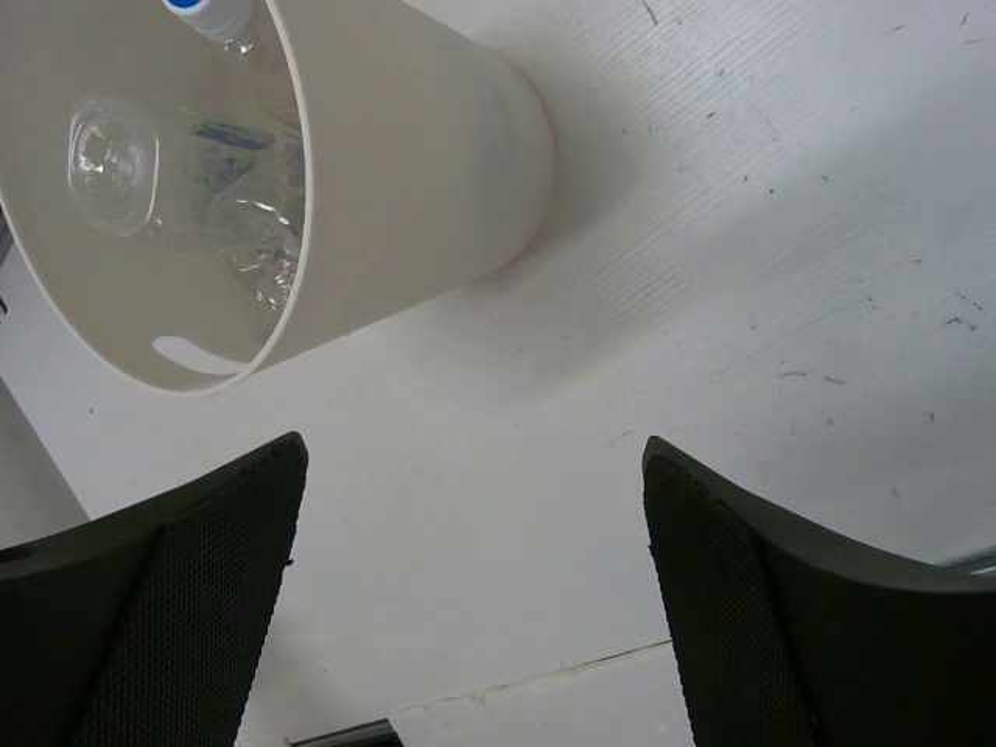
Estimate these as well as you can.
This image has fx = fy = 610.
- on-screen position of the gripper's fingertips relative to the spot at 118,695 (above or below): Above.
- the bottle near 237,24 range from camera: 26.9 cm.
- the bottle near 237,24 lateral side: Left.
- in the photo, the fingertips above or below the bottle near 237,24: Below.
